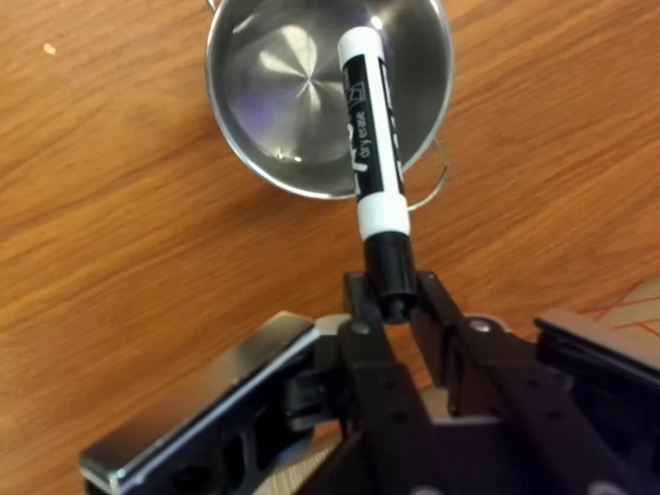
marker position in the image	(375,138)
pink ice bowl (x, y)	no pink ice bowl in view
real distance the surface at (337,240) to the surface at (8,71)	17.8cm
